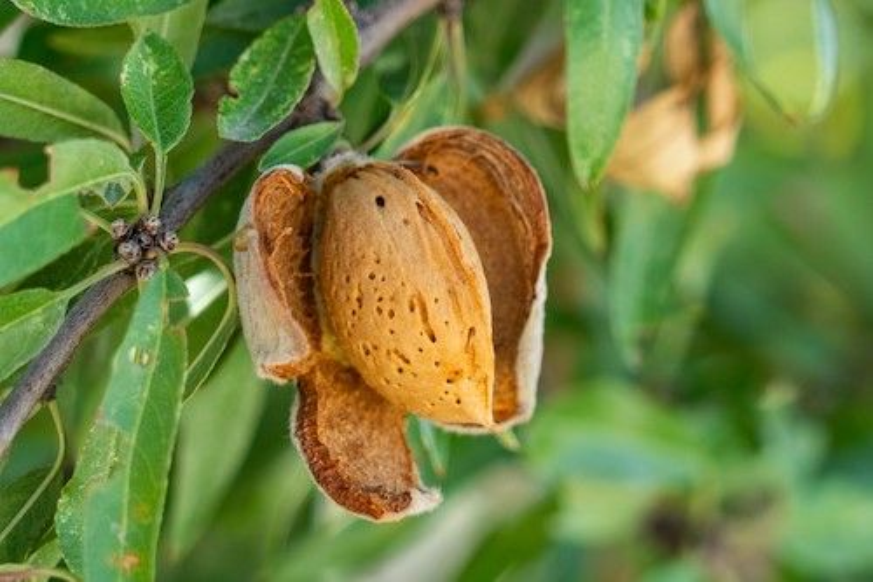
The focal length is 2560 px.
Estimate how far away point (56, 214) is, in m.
0.286
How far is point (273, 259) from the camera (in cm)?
30.2
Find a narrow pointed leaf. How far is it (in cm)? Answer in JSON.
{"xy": [126, 453], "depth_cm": 29.1}
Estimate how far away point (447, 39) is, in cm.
36.8
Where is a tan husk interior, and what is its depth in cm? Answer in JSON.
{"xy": [493, 233], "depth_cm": 32.2}
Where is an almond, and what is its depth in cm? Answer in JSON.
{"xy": [395, 303], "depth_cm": 30.1}
